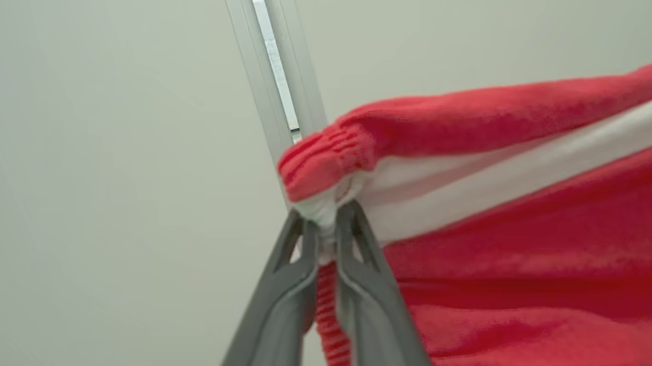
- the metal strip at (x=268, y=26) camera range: 51.9 cm
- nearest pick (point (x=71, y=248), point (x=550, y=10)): point (x=71, y=248)
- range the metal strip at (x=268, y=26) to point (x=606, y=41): 51.9 cm
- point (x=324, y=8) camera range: 53.1 cm
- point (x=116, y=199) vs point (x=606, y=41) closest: point (x=116, y=199)
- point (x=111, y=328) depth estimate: 47.8 cm
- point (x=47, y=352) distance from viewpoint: 46.2 cm
